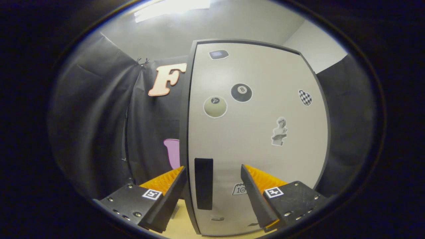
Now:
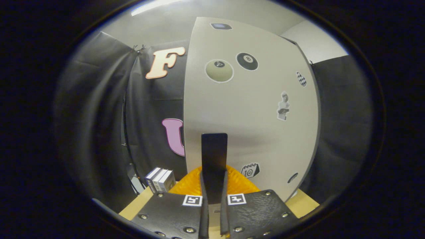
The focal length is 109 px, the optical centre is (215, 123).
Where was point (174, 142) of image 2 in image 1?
[175, 163]
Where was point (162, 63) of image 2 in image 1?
[165, 80]
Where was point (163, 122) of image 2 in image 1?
[164, 142]
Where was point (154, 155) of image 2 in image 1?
[155, 173]
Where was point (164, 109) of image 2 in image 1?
[166, 129]
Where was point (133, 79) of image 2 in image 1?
[136, 95]
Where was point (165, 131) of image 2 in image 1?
[166, 151]
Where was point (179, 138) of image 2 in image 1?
[179, 160]
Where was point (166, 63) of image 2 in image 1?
[168, 81]
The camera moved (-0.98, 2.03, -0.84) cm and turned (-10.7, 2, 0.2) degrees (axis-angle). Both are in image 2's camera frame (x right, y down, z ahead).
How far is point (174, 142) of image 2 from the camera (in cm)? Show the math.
Same point in image 1: (175, 163)
Lens distortion: too large to triangulate
Depth ≈ 57.1 cm
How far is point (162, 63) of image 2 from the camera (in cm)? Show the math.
Same point in image 1: (165, 80)
Lens distortion: too large to triangulate
Depth ≈ 51.3 cm
